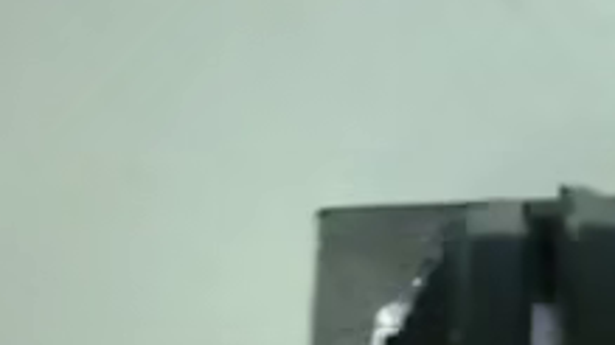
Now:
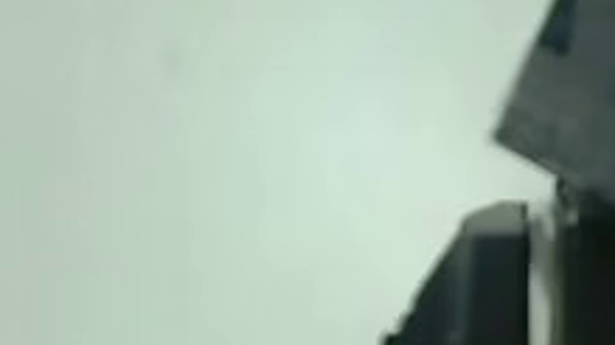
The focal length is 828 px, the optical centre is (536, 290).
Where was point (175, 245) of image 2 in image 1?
[136, 325]
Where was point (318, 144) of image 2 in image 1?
[252, 245]
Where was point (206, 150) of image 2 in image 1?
[167, 251]
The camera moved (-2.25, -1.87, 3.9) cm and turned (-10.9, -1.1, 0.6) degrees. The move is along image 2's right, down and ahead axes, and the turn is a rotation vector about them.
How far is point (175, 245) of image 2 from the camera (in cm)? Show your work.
Match in image 1: (136, 325)
Lens distortion: small
Corrected for the turn = (136, 325) rotated by (10.9, 1.1, -0.6) degrees = (151, 171)
Parallax in y = 171 − 245 = -74 px
Pixels from centre = 171 − 290 = -119 px
Depth = (focal length × move down − pixels from centre × move ahead) / parallax = (828 × (-1.87) − (-119) × 3.9) / (-74) = (-1548.36 − (-464.1)) / (-74) = -1084.26 / (-74) = 14.7 cm
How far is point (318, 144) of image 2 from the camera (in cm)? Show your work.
Match in image 1: (252, 245)
Lens distortion: small
Corrected for the turn = (252, 245) rotated by (10.9, 1.1, -0.6) degrees = (261, 87)
Parallax in x = 261 − 318 = -57 px
Pixels from centre = 261 − 536 = -275 px
Depth = (focal length × move right − pixels from centre × move ahead) / parallax = (828 × (-2.25) − (-275) × 3.9) / (-57) = (-1863 − (-1072.5)) / (-57) = -790.5 / (-57) = 13.9 cm
